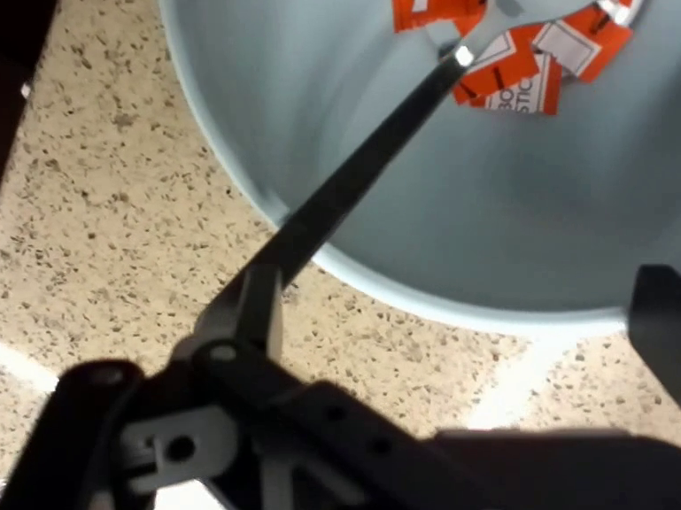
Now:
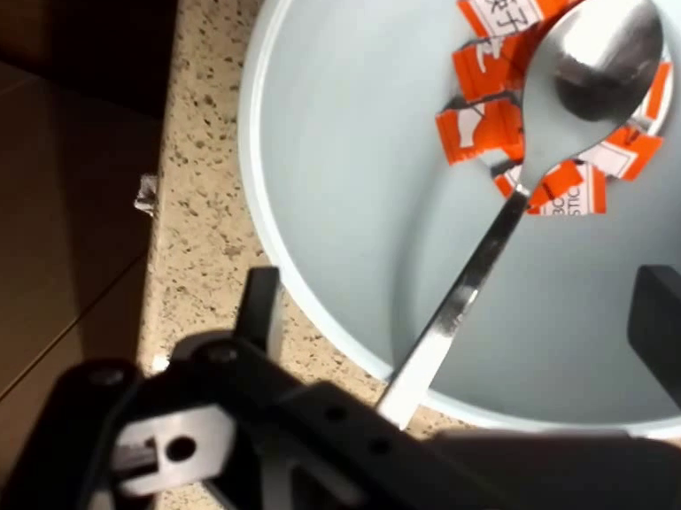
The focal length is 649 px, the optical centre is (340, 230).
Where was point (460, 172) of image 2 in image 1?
[404, 44]
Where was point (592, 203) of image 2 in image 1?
[543, 101]
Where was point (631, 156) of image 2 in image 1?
[595, 49]
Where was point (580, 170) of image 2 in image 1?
[537, 59]
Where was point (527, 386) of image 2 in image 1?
[443, 273]
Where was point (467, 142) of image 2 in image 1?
[420, 5]
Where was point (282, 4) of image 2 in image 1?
out of view
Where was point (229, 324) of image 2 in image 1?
[101, 216]
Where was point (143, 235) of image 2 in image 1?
hidden
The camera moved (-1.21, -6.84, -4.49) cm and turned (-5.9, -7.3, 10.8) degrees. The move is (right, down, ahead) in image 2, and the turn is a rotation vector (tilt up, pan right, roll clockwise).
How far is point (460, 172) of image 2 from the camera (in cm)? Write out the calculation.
Match in image 1: (404, 44)
Lens distortion: small
With the camera's turn undone = (404, 44) rotated by (5.9, 7.3, -10.8) degrees = (448, -52)
Disparity in y = -52 - 172 = -224 px
Pixels from centre = -52 - 230 = -282 px
Depth = (focal length * move down - pixels from centre * move ahead) / disparity = (649 * (-6.84) - (-282) * (-4.49)) / (-224) = (-4439.16 - 1266.18) / (-224) = -5705.34 / (-224) = 25.5 cm
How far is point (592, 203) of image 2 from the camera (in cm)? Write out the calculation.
Match in image 1: (543, 101)
Lens distortion: small
With the camera's turn undone = (543, 101) rotated by (5.9, 7.3, -10.8) degrees = (608, -25)
Disparity in y = -25 - 203 = -228 px
Pixels from centre = -25 - 230 = -255 px
Depth = (focal length * move down - pixels from centre * move ahead) / disparity = (649 * (-6.84) - (-255) * (-4.49)) / (-228) = (-4439.16 - 1144.95) / (-228) = -5584.11 / (-228) = 24.5 cm
